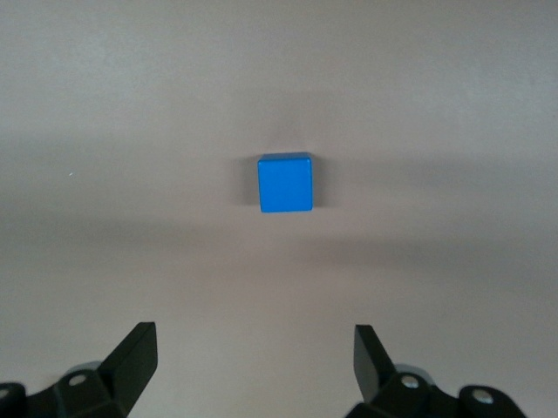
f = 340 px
aligned with the blue block within 0.049 metres? Answer: no
how far forward along the approach axis is the blue block relative to the finger tips
Answer in m. Roughly is fine. Number only. Answer: 0.16
